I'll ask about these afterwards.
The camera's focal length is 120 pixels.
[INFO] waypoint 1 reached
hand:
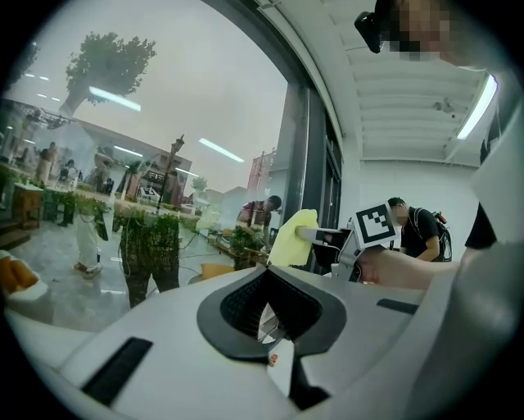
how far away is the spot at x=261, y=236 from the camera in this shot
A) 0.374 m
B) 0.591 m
B
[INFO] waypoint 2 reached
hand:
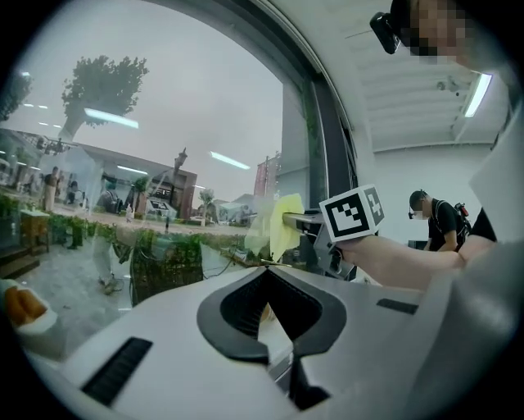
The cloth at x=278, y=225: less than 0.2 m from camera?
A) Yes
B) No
B
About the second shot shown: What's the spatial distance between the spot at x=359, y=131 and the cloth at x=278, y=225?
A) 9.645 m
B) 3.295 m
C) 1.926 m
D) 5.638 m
C
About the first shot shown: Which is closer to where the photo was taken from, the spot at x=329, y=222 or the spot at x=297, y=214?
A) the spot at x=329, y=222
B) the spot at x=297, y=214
B
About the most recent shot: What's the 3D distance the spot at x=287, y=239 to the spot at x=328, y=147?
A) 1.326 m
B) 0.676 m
B
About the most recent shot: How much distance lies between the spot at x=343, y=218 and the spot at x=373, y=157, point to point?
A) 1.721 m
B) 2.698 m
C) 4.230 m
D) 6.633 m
A
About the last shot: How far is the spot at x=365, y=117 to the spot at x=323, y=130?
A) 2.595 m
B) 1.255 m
B
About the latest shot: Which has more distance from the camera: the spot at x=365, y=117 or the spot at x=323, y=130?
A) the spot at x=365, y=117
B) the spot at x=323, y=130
A
